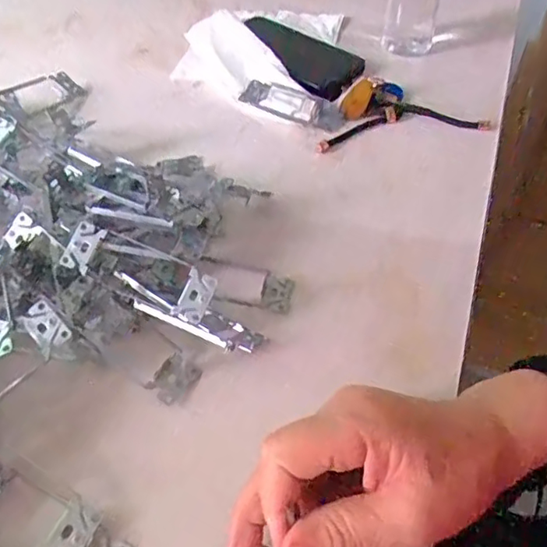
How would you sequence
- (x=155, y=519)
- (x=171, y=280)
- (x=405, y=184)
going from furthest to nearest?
(x=405, y=184), (x=171, y=280), (x=155, y=519)

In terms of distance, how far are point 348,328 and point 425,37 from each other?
1.285 feet

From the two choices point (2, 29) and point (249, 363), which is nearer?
point (249, 363)

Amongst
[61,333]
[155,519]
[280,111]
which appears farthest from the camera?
[280,111]

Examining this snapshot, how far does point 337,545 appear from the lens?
0.821ft

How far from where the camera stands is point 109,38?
0.65 m

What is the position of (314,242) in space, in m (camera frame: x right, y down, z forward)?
(0.032, -0.024, 0.440)

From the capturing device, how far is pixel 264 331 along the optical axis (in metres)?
0.38

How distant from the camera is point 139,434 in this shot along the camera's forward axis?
13.11 inches

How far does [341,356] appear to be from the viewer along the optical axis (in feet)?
1.22

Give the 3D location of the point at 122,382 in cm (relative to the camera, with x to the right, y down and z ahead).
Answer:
(-9.5, 6.8, 35.1)

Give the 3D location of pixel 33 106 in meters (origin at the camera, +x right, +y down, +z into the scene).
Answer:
(-0.242, -0.169, 0.563)

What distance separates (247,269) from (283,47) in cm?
34.4

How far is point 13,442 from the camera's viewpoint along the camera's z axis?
1.087 ft

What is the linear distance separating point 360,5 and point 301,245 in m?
0.36

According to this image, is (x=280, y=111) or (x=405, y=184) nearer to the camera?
(x=405, y=184)

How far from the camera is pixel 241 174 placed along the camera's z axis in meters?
0.49

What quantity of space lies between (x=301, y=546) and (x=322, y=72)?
503mm

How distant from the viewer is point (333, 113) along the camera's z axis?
53.6 centimetres

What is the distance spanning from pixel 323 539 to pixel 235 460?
0.09m

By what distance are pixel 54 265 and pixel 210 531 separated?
0.653ft

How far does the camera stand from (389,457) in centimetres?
25.7

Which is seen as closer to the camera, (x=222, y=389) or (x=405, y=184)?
(x=222, y=389)
